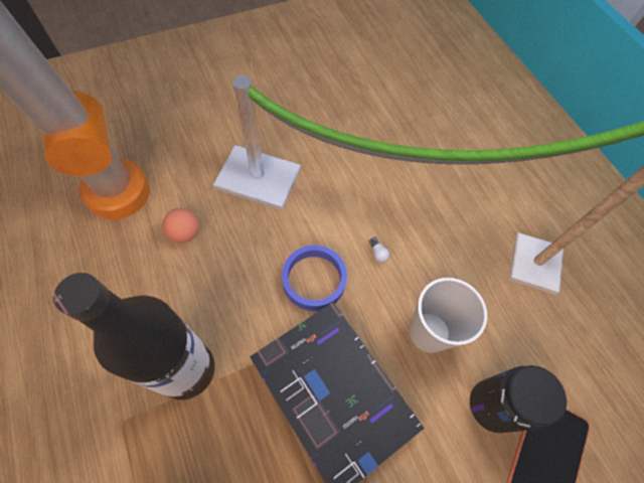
Using depth, how far is the jar at pixel (518, 400) from the ball at pixel (180, 225)? A rough figure will do.
The real-world distance between the jar at pixel (518, 400) and the ball at pixel (180, 225) is approximately 47 cm.
Using depth, how far is the book at pixel (336, 396) from the spot at (525, 367)? A rough figure will do.
The real-world distance between the book at pixel (336, 396) and the spot at (525, 367) is approximately 22 cm.
Using depth, how far is the spot at (344, 273) from the bulb at pixel (378, 251)? A rough figure will do.
The real-world distance between the spot at (344, 273) and the bulb at pixel (378, 251) is approximately 6 cm.
Using depth, how far is the spot at (283, 286) from the spot at (140, 388)? A rough figure will do.
The real-world distance between the spot at (283, 286) and the spot at (140, 388) is approximately 23 cm.
Using depth, how far is the spot at (253, 380) from the spot at (306, 446)? A rough figure will do.
The real-world distance between the spot at (253, 380) and the spot at (306, 446) is approximately 11 cm.
Between the spot at (344, 273) and the jar at pixel (518, 400), which is further from where the shot was taken?
For the jar at pixel (518, 400) versus the spot at (344, 273), the deeper object is the spot at (344, 273).
